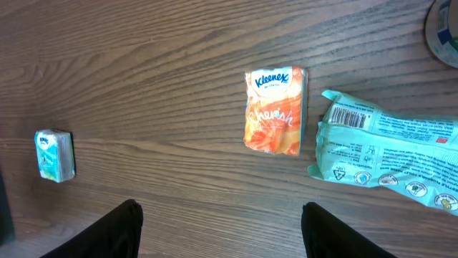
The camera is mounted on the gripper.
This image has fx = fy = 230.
Query: Suppose the image is rotated 180 degrees. Which of the orange packet located at (275, 89) or the teal wipes pack located at (53, 140) would end up nearer the bottom edge?
Result: the orange packet
Query: After the teal wipes pack located at (53, 140) and the orange packet located at (275, 89) trade places, the teal wipes pack located at (53, 140) ends up on which side of where it started in the image, left or right?
Result: right
Query: If the teal wipes pack located at (53, 140) and the orange packet located at (275, 89) got mixed up and traded places, where would the orange packet located at (275, 89) sit relative to the teal wipes pack located at (53, 140) afterward, left or right?
Result: left
